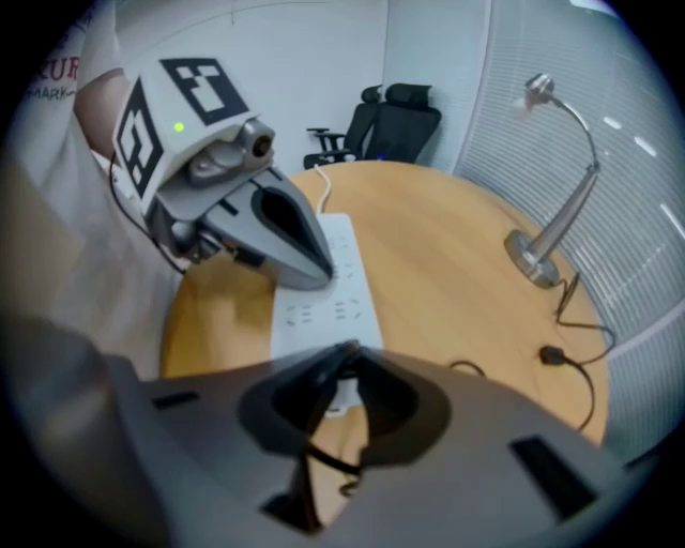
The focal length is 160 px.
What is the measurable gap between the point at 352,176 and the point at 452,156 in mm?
750

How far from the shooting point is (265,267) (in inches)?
4.29

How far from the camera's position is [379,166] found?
47.8cm

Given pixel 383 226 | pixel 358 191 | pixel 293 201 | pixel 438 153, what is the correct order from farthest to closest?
pixel 438 153, pixel 358 191, pixel 383 226, pixel 293 201

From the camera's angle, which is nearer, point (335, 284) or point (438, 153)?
point (335, 284)

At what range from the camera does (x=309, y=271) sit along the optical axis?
0.12 meters

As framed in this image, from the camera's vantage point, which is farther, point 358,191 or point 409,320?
point 358,191

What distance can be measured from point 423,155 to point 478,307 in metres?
1.16

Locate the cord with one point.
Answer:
(336,463)

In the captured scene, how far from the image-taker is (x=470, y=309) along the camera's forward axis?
16.8 centimetres

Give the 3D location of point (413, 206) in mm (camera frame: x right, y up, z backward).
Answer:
(140, 134, -312)

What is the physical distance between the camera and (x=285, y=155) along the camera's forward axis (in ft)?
4.95

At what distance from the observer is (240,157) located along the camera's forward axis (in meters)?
0.08

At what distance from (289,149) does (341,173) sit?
162.0cm

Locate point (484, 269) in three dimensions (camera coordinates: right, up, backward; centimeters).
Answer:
(21.9, 0.1, -21.2)

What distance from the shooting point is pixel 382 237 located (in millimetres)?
238

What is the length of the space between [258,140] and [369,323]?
0.16 m

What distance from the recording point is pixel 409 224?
0.27m
